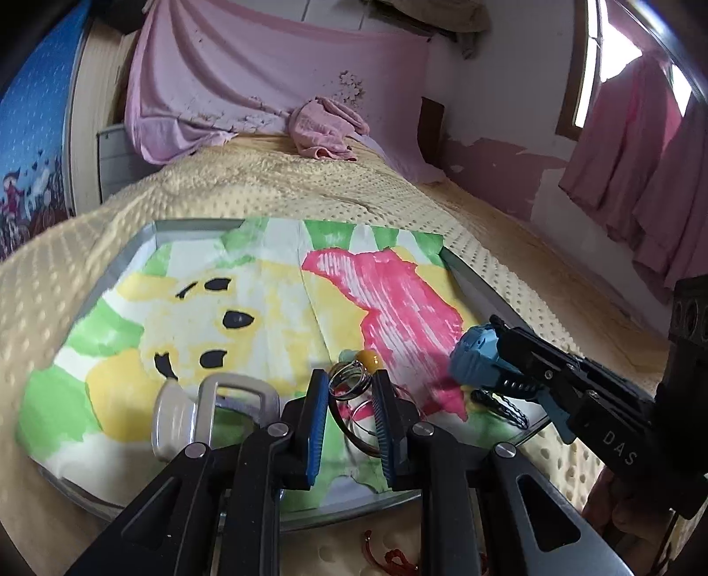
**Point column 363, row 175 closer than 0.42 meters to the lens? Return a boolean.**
False

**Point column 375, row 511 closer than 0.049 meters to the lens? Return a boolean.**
False

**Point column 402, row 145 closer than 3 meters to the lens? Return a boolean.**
True

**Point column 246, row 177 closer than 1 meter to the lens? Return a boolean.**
True

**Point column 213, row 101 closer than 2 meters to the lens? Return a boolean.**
True

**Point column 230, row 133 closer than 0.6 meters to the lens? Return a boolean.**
False

